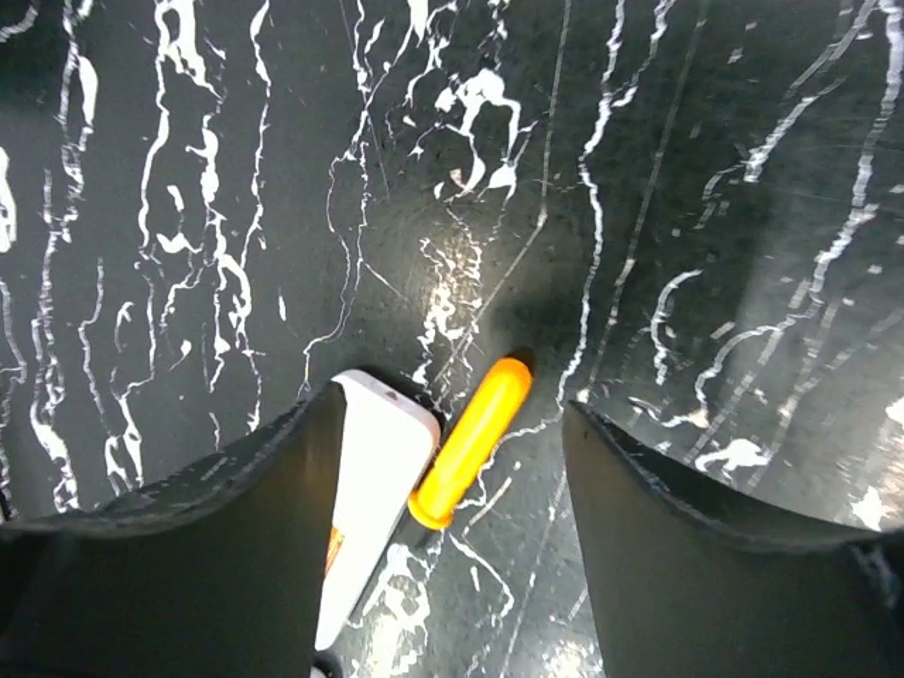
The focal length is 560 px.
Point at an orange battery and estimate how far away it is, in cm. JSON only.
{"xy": [503, 389], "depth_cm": 19.5}
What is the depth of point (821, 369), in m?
0.174
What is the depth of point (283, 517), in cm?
9.9
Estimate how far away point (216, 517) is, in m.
0.073
